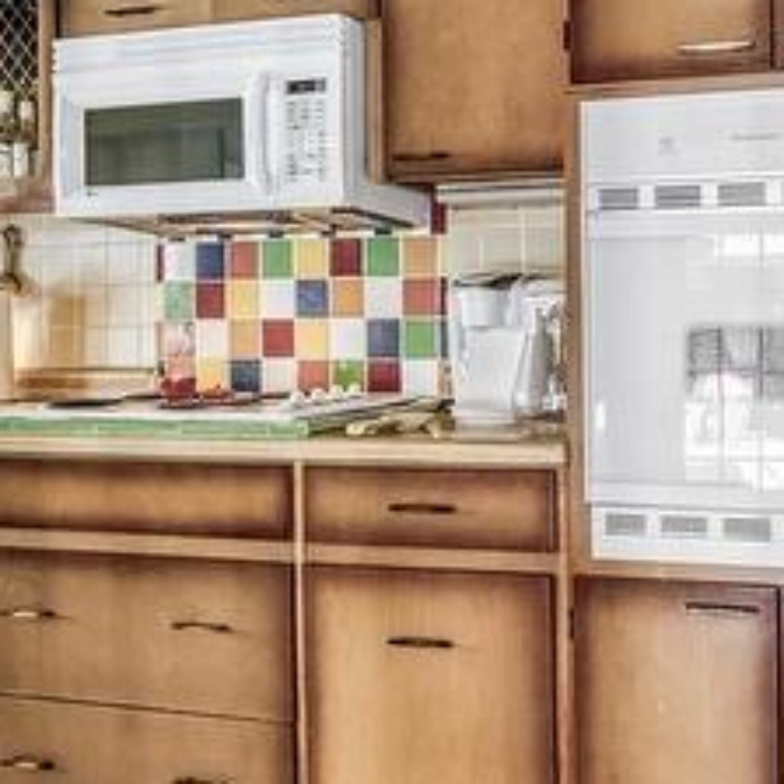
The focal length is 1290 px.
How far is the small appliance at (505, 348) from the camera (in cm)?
277.1
